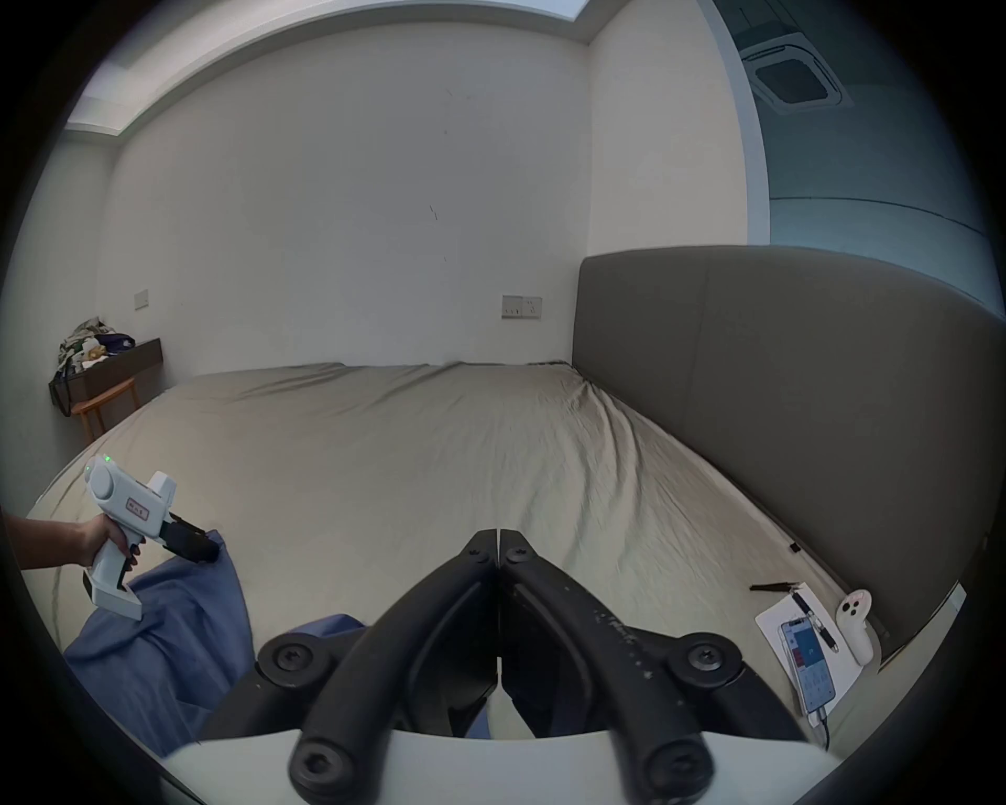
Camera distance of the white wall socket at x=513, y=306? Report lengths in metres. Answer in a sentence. The white wall socket at x=513, y=306 sits 1.240 m from the camera.
